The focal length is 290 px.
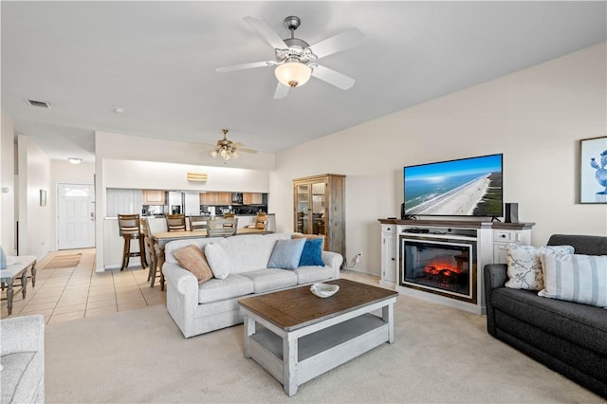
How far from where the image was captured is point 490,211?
11.1 ft

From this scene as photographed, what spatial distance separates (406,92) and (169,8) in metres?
2.86

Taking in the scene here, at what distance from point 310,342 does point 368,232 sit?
3.16 metres

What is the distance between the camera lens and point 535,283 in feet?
7.98

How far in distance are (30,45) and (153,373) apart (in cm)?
303

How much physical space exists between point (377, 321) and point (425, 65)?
2.63m

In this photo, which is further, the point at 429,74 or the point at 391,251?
the point at 391,251

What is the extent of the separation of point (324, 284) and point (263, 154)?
5480mm

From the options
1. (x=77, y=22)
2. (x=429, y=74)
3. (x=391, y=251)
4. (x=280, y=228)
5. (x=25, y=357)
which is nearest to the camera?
(x=25, y=357)

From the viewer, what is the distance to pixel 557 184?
299 centimetres

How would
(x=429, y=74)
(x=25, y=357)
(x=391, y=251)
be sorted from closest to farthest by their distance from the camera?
(x=25, y=357) → (x=429, y=74) → (x=391, y=251)

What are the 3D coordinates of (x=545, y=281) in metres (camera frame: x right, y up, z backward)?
(1.92, -0.63, -2.30)

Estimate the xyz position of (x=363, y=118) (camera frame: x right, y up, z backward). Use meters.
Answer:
(1.01, 1.40, -4.85)

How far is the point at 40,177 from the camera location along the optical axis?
23.1ft

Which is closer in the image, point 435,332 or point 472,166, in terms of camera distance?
point 435,332

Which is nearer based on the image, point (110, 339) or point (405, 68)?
point (110, 339)

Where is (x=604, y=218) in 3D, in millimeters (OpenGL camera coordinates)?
(2808, -155, -2705)

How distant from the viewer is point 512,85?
3297 millimetres

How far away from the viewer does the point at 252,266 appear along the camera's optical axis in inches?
138

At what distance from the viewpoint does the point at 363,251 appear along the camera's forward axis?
5.18 meters

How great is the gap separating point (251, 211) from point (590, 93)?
671 cm

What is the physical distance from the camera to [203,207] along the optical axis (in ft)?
24.5

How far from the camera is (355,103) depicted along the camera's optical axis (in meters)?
4.17
